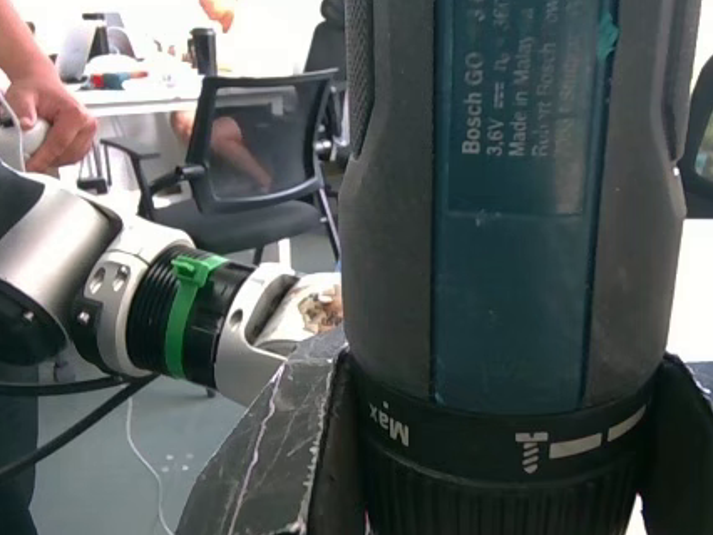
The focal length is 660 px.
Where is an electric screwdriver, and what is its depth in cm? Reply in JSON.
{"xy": [524, 2], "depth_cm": 5.8}
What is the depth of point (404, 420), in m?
0.07
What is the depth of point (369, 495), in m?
0.08
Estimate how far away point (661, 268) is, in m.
0.07
